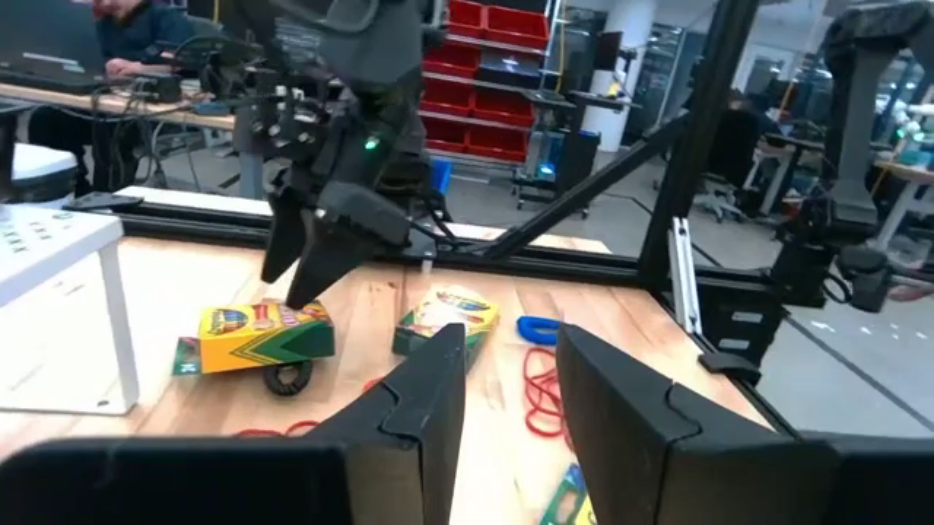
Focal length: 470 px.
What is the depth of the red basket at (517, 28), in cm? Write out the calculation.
Real size ≈ 43.8 cm
Edges: (488, 23), (547, 32)
Size in the image = √((547 − 488)² + (32 − 23)²) = 60 px
Distance from the camera = focal length × real size / size in the image = 470 × 43.8 / 60 = 343.1 cm
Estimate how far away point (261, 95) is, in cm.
32.8
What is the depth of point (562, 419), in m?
0.377
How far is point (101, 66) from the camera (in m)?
1.775
